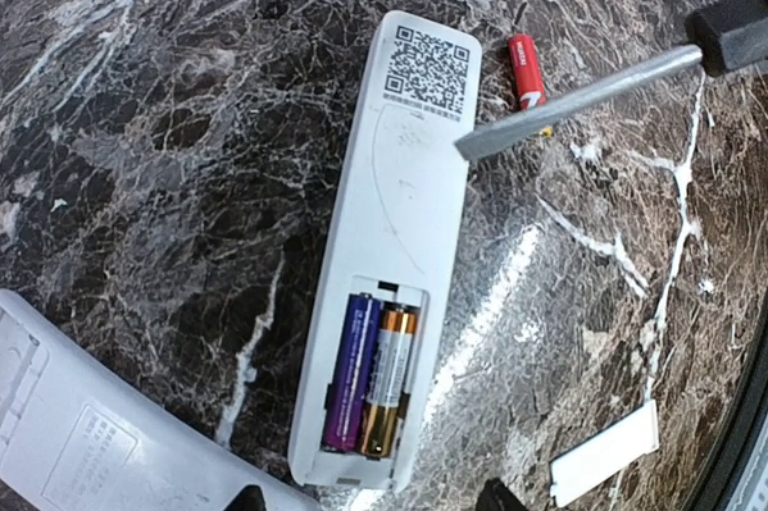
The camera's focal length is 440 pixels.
> Viewing this photo the right way up, on which side of the red battery at <530, 85> does the purple battery at <362, 324> appear: right or left?
left
> If the red battery at <530, 85> stays put and the purple battery at <362, 324> is nudged sideways toward it, is the purple battery at <362, 324> nudged right or left?
right
